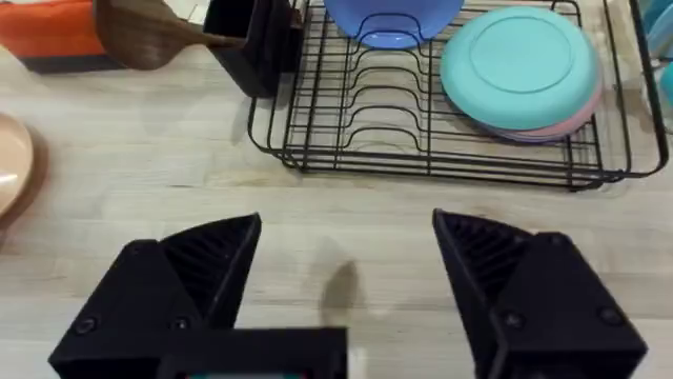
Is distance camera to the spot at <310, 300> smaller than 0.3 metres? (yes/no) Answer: No
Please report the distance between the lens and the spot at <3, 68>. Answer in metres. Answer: Roughly 0.567 metres
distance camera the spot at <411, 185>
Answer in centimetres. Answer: Roughly 46.1 centimetres
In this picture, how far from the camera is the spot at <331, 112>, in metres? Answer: Roughly 0.501 metres
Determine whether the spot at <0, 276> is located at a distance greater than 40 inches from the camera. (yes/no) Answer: No
